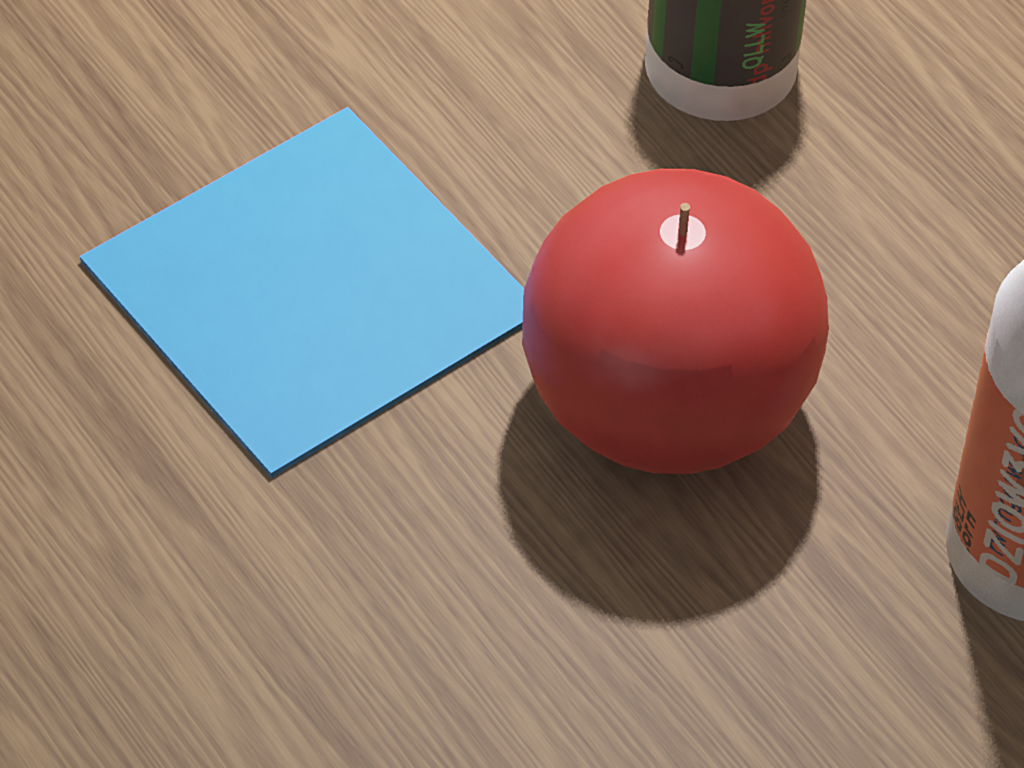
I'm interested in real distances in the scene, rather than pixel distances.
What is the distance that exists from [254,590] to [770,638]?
13.6cm

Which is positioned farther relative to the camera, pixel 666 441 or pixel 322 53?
pixel 322 53

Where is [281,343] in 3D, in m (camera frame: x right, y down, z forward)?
(-0.064, -0.011, 0.955)

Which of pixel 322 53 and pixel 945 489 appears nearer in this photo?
pixel 945 489

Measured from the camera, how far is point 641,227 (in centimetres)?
89.0

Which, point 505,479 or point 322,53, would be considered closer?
point 505,479

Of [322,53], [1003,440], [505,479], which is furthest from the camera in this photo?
[322,53]

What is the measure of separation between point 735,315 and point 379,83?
0.180 m

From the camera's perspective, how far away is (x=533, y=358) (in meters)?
0.905

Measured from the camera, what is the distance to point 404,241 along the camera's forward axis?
977 millimetres

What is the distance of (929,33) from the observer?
1031mm

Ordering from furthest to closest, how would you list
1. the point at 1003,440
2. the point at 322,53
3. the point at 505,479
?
the point at 322,53, the point at 505,479, the point at 1003,440

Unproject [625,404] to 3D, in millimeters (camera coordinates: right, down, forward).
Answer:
(29, 5, 887)

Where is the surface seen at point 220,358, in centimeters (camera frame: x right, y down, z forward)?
(-8.0, -0.7, 95.1)

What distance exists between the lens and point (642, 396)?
2.900ft

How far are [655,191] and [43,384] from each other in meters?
0.180

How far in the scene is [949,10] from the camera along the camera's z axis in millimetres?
1037

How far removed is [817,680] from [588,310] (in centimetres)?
11.3

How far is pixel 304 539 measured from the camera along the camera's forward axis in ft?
3.016

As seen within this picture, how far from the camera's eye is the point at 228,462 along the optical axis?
934mm

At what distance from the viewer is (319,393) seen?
94.5cm

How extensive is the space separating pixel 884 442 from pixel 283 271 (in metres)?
0.174

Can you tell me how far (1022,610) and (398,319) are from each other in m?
0.190
